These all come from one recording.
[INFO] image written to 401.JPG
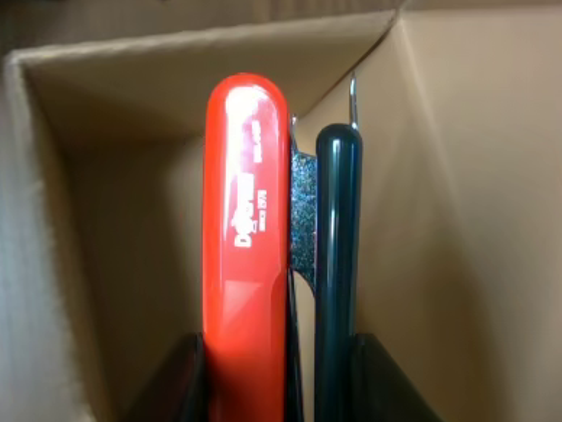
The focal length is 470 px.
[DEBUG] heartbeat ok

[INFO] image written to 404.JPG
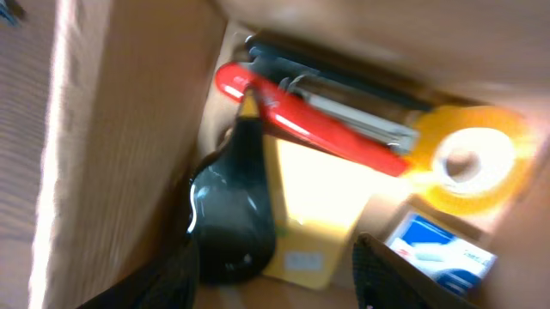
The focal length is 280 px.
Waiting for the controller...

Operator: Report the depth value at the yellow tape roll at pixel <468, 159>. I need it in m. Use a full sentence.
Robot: The yellow tape roll at pixel <468, 159> lies at roughly 0.143 metres from the camera.
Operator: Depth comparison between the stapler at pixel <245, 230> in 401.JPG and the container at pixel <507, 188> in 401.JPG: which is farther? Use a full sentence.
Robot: When the stapler at pixel <245, 230> in 401.JPG and the container at pixel <507, 188> in 401.JPG are compared by camera distance, the farther is the container.
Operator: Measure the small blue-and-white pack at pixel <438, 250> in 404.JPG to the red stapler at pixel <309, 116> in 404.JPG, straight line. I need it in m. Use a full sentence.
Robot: Taking depth into account, the small blue-and-white pack at pixel <438, 250> in 404.JPG and the red stapler at pixel <309, 116> in 404.JPG are 0.104 metres apart.
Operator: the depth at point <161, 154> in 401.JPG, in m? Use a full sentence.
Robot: Looking through the camera, point <161, 154> in 401.JPG is about 0.241 metres away.
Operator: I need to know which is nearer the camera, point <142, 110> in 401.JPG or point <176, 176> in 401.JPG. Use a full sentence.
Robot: Between point <142, 110> in 401.JPG and point <176, 176> in 401.JPG, the one that comes first in depth is point <142, 110> in 401.JPG.
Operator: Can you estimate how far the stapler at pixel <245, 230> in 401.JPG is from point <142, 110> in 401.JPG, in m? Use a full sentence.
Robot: Measured point to point, point <142, 110> in 401.JPG and the stapler at pixel <245, 230> in 401.JPG are 0.132 metres apart.
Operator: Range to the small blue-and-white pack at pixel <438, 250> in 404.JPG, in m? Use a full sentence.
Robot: The distance between the lens and the small blue-and-white pack at pixel <438, 250> in 404.JPG is 0.151 metres.
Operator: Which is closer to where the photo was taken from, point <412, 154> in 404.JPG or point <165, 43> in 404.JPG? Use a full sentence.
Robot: Of the two, point <412, 154> in 404.JPG and point <165, 43> in 404.JPG, the one nearest the camera is point <165, 43> in 404.JPG.
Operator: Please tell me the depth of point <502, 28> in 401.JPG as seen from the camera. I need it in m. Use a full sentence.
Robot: From where the picture was taken, point <502, 28> in 401.JPG is about 0.188 metres away.
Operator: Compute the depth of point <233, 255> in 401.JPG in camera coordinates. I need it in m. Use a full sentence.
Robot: Point <233, 255> in 401.JPG lies at roughly 0.081 metres from the camera.
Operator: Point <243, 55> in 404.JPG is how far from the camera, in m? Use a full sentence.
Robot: Along the camera's viewing axis, point <243, 55> in 404.JPG is 0.139 metres out.
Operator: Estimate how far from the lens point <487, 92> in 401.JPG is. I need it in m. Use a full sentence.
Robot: Measured from the camera, point <487, 92> in 401.JPG is 0.181 metres away.
